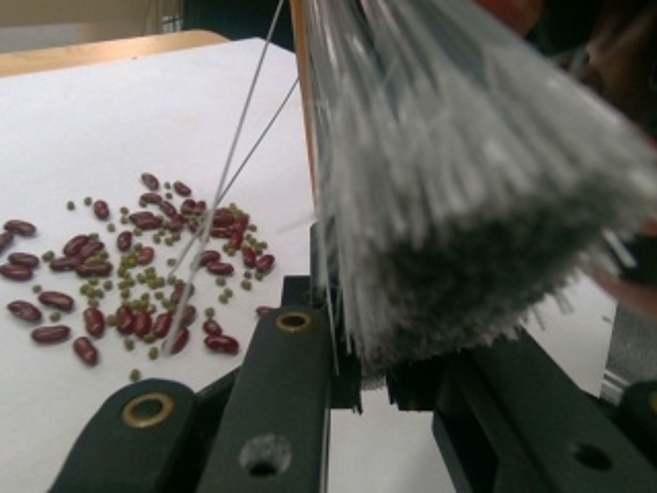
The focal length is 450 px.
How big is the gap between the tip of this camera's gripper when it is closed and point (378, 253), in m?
0.059

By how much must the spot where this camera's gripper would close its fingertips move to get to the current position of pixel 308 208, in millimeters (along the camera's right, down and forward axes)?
(-21, -34, 207)

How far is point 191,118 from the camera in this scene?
38.7 centimetres

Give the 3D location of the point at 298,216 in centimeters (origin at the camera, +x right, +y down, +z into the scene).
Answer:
(-2.1, -2.1, 30.9)

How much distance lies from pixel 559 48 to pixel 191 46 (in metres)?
0.566

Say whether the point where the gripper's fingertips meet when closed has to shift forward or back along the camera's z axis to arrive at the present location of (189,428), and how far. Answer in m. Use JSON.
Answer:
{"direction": "back", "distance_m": 0.054}

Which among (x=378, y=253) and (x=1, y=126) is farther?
(x=1, y=126)

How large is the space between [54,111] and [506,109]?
391mm

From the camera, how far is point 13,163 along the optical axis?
0.931ft

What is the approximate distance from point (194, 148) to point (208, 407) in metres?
0.312

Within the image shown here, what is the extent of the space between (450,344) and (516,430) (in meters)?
0.016

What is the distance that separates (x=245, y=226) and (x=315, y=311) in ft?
0.689

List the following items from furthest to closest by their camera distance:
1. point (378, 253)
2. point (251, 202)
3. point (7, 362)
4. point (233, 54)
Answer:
point (233, 54), point (251, 202), point (7, 362), point (378, 253)

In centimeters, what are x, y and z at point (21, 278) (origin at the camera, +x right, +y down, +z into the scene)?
(-15.3, 1.6, 21.5)

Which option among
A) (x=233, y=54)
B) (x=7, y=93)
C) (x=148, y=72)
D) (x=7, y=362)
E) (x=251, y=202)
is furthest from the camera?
(x=233, y=54)

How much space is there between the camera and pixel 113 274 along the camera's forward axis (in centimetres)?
23.3

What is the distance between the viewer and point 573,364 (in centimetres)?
25.5

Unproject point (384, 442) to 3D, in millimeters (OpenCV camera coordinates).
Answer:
(25, 86, 195)

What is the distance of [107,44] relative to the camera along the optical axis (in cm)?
52.7

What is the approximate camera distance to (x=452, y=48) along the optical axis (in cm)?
5.2

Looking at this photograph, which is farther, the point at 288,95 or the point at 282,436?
the point at 288,95

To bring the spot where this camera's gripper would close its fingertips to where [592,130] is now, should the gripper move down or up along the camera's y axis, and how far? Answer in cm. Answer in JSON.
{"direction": "up", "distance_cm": 1.7}

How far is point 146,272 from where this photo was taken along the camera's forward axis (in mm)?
235

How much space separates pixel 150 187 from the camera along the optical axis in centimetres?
29.4

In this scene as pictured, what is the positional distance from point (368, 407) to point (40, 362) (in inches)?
5.75

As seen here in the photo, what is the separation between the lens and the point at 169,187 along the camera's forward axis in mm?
300

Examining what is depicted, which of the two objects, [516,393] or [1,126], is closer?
[516,393]
